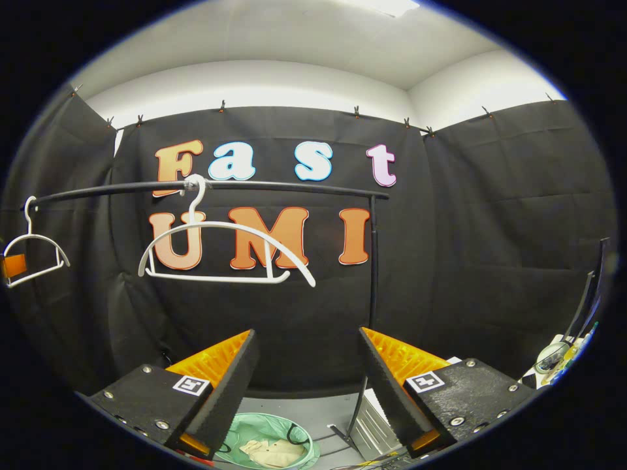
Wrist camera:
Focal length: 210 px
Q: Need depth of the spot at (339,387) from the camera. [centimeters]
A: 105.1 cm
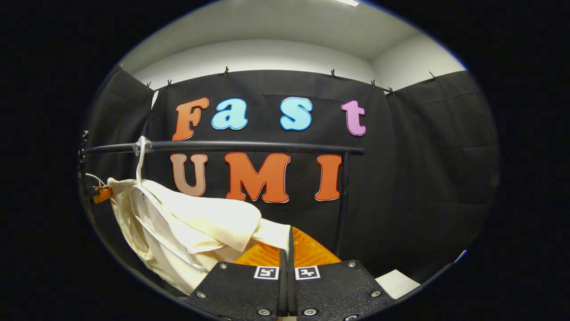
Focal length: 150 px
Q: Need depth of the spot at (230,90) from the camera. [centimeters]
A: 80.0 cm
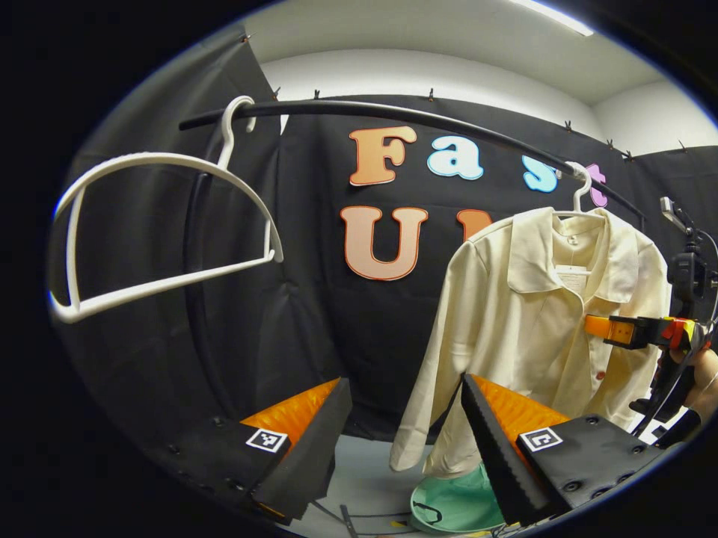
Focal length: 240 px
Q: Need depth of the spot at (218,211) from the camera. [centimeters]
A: 61.1 cm
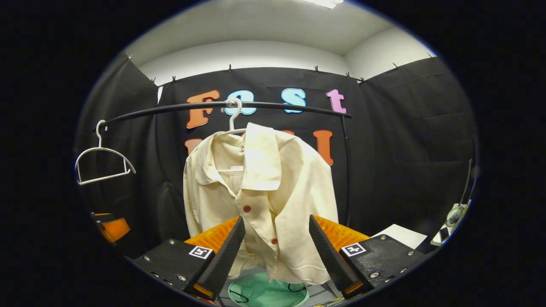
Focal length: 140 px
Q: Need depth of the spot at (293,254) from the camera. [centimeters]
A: 21.0 cm
